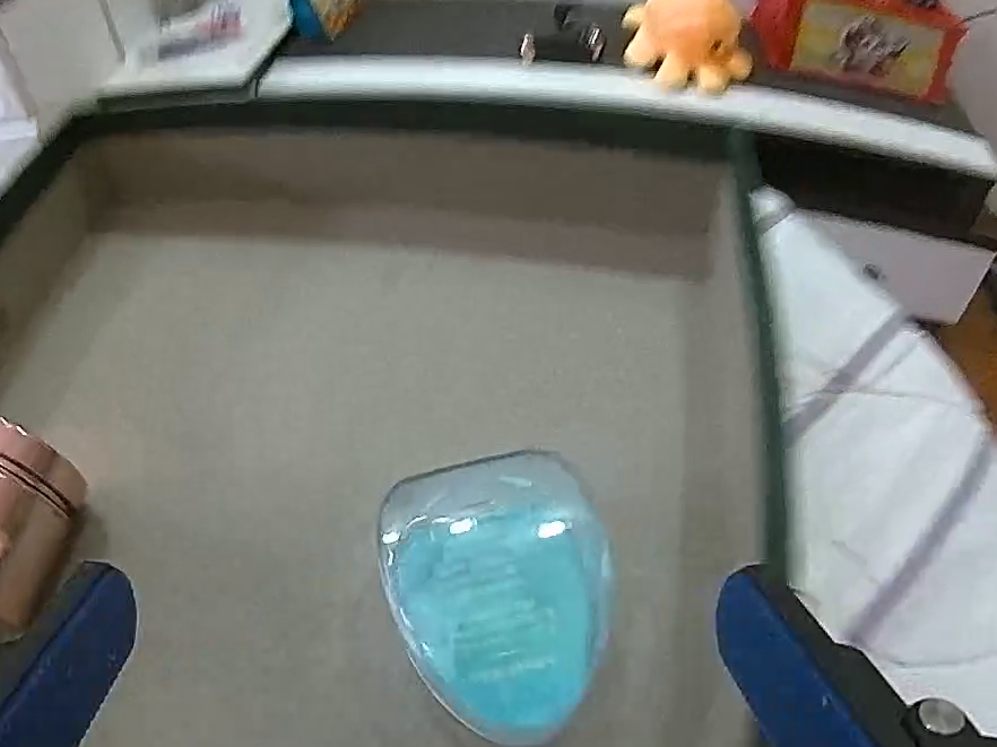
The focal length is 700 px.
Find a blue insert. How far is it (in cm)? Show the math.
Position in the image: (497, 598)
Edge pixels: (398, 630), (613, 576)
Size in pixels = √((613 − 398)² + (630 − 576)²) = 222 px
Physical size ≈ 5.9 cm
Distance from the camera = focal length × physical size / size in pixels = 700 × 5.9 / 222 = 18.6 cm
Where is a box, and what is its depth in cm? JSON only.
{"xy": [757, 324], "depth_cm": 17.1}
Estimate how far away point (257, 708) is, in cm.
16.8
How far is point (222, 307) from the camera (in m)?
0.260
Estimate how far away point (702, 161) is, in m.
0.232
